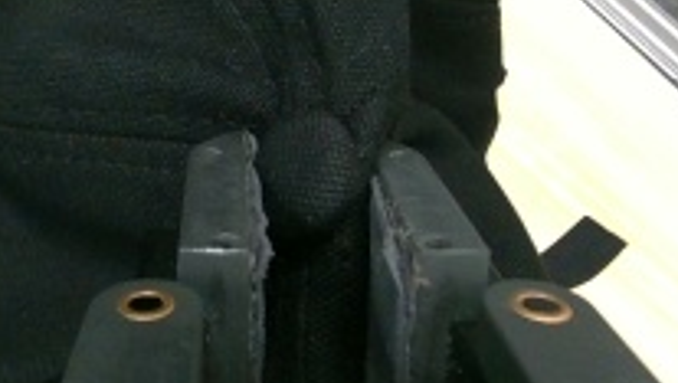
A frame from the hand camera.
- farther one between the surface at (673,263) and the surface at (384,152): the surface at (673,263)
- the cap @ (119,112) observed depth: 12.0 cm
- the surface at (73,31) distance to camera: 12.9 cm
